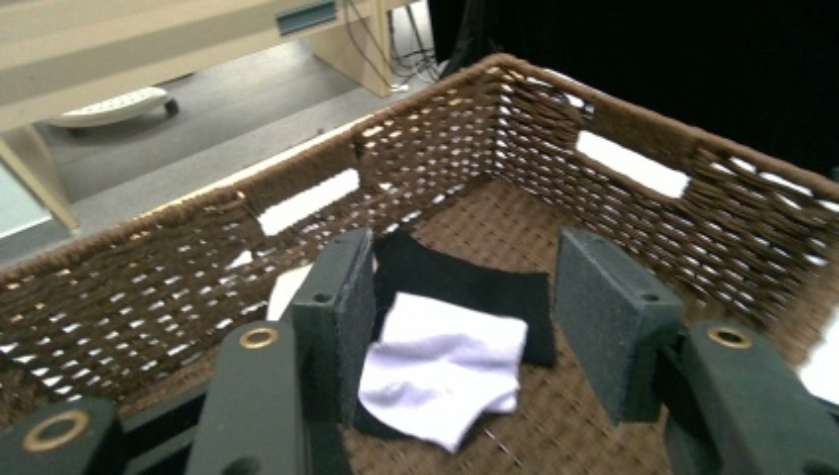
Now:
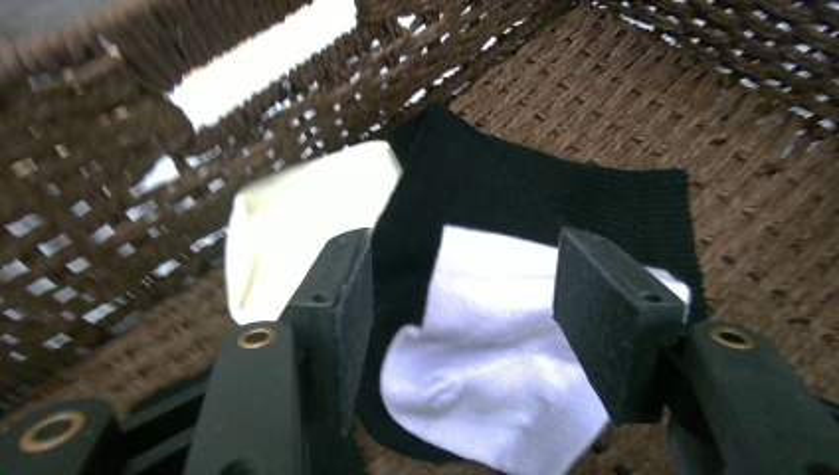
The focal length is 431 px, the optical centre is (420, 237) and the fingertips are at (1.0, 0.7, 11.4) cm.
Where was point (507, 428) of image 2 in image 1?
[431, 411]
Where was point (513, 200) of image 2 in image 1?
[440, 282]
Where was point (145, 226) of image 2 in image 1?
[226, 289]
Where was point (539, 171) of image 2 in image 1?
[459, 269]
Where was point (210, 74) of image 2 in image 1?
[278, 209]
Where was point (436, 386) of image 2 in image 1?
[388, 381]
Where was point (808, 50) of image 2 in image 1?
[611, 209]
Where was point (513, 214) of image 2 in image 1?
[439, 289]
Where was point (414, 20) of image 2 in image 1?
[390, 186]
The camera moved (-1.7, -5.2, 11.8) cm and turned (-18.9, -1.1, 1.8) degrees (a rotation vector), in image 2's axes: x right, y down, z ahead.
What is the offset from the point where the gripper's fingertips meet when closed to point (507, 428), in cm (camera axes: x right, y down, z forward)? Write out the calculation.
Match in image 1: (431, 411)
Lens distortion: small
Without the rotation = (431, 411) rotated by (18.9, 1.1, -1.8) degrees = (441, 260)
Parallax in y = 260 - 428 = -168 px
Pixels from centre = 260 - 237 = 23 px
Depth = (focal length × move down - pixels from centre × move ahead) / parallax = (431 × (-5.2) - 23 × 11.8) / (-168) = (-2241.2 - 271.4) / (-168) = -2512.6 / (-168) = 15.0 cm
Right of the camera = (x - centre x) × depth / focal length = (507 - 420) × 15.0 / 431 = 3.0 cm
Down from the camera = (y - centre y) × depth / focal length = (428 - 237) × 15.0 / 431 = 6.6 cm
Offset = (right, down, depth) - fingertips = (3.0, 6.6, 15.0) - (1.0, 0.7, 11.4) = (2.0, 5.9, 3.6) cm
Would closing now pinch that exact spot? no
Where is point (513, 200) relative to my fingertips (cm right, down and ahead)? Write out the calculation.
Match in image 1: (440, 282)
Lens distortion: small
Without the rotation = (440, 282) rotated by (18.9, 1.1, -1.8) degrees = (448, 137)
Parallax in x = 448 - 513 = -65 px
Pixels from centre = 448 - 420 = 28 px
Depth = (focal length × move right - pixels from centre × move ahead) / parallax = (431 × (-1.7) - 28 × 11.8) / (-65) = (-732.7 - 330.4) / (-65) = -1063.1 / (-65) = 16.4 cm
Right of the camera = (x - centre x) × depth / focal length = (513 - 420) × 16.4 / 431 = 3.5 cm
Down from the camera = (y - centre y) × depth / focal length = (200 - 237) × 16.4 / 431 = -1.4 cm
Offset = (right, down, depth) - fingertips = (3.5, -1.4, 16.4) - (1.0, 0.7, 11.4) = (2.5, -2.1, 5.0) cm
Would closing now pinch that exact spot? no
